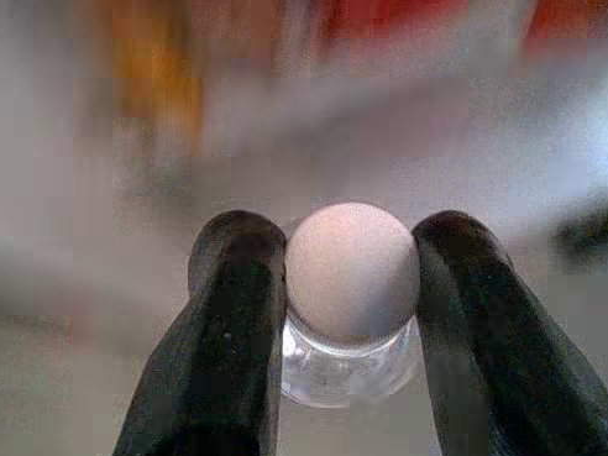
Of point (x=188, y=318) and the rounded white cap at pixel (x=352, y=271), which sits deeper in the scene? the rounded white cap at pixel (x=352, y=271)
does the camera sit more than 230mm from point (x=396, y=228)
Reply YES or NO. NO
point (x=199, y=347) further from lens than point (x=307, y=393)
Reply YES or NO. NO
